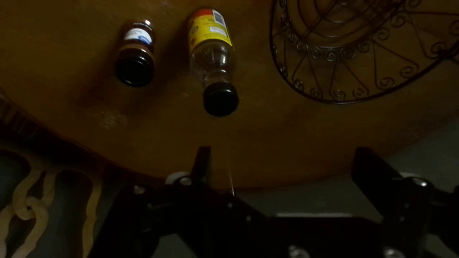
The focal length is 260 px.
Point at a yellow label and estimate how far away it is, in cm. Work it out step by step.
Pixel: (208, 25)
Endpoints: (189, 31), (225, 26)
Apparent size = √((225 - 189)² + (31 - 26)²) = 36 px
Physical size ≈ 5.4 cm
Distance from the camera = focal length × physical size / apparent size = 260 × 5.4 / 36 = 39.0 cm
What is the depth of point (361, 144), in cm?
73.4
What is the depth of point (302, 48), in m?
0.47
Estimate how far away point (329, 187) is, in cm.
79.2
